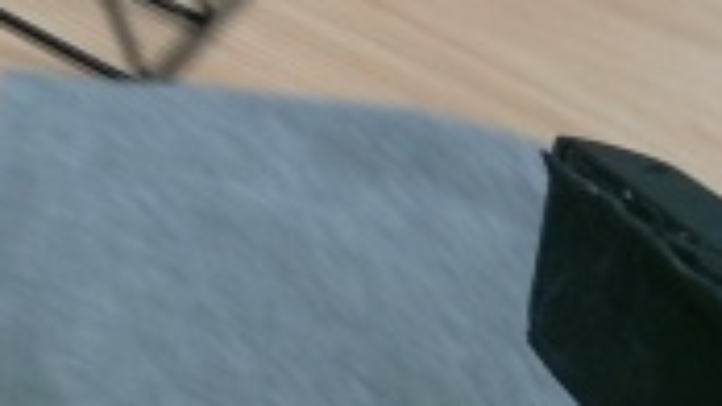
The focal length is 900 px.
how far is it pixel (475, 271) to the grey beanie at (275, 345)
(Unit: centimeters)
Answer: Just about 5.6 centimeters.
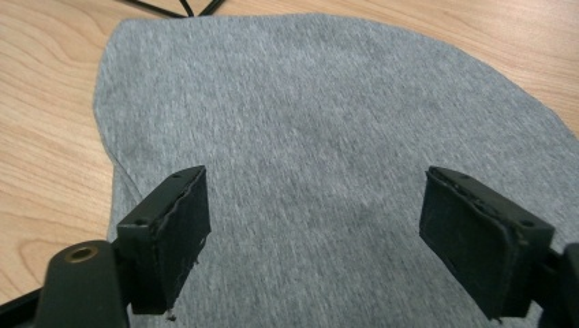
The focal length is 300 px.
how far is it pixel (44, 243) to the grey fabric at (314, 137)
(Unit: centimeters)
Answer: Just about 12.6 centimeters.
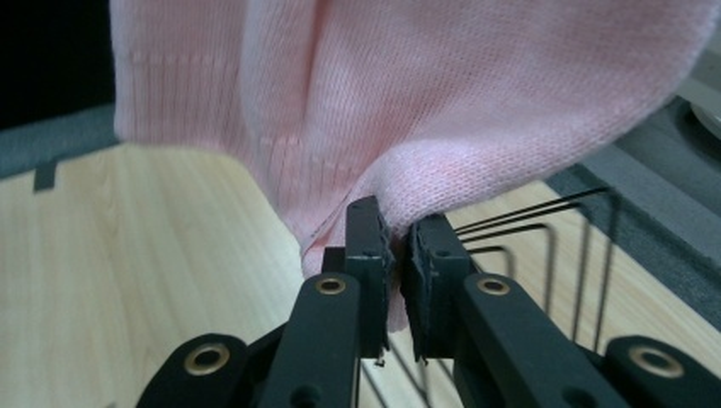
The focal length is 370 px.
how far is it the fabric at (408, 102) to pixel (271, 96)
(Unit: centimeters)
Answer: Just about 5.5 centimeters.
